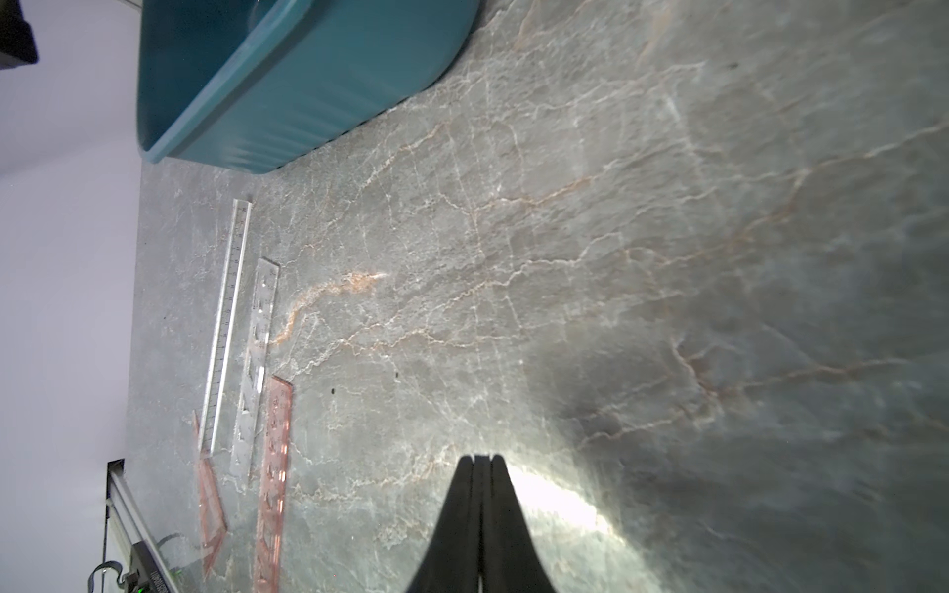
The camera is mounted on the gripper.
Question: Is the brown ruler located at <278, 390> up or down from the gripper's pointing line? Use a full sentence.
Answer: To aim directly at the brown ruler located at <278, 390>, the end effector must shift, in its own frame, down.

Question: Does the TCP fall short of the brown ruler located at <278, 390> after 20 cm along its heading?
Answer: no

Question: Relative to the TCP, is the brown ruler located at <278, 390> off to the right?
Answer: no

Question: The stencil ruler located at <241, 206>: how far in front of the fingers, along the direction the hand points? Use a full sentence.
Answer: Projected onto the approach axis, the distance from the fingertips to the stencil ruler located at <241, 206> comes to 20.8 cm.

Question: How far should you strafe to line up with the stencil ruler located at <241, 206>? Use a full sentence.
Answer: The left/right displacement of the stencil ruler located at <241, 206> relative to the tool tip is 19.3 cm to the left.

